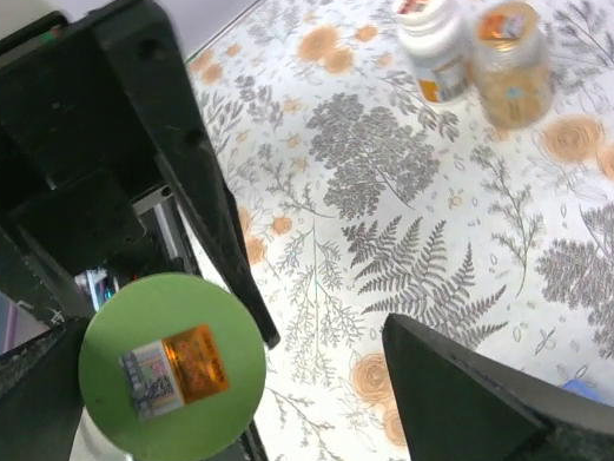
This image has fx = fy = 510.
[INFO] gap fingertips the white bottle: 13.0 inches
